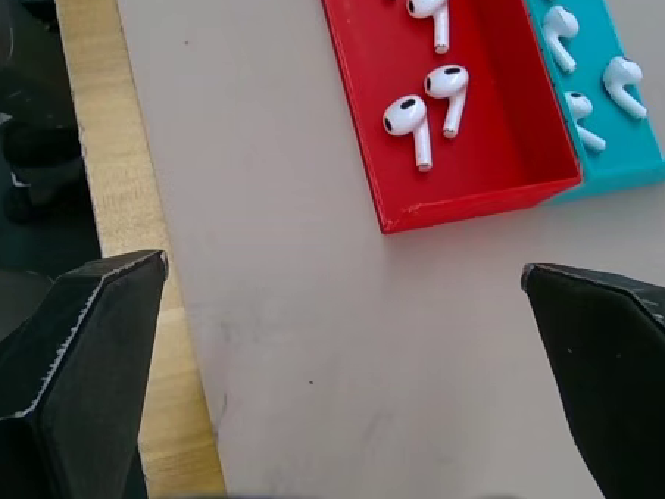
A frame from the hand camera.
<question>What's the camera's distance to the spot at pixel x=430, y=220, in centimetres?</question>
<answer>I'd estimate 23.3cm.</answer>
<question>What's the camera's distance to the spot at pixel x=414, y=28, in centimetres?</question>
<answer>I'd estimate 26.1cm.</answer>
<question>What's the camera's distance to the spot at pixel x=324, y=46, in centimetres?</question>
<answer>I'd estimate 25.2cm.</answer>
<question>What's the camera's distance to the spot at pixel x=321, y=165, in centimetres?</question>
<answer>I'd estimate 23.8cm.</answer>
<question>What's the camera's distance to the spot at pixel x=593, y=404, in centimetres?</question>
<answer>I'd estimate 8.5cm.</answer>
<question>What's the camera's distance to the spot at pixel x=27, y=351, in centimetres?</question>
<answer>I'd estimate 6.3cm.</answer>
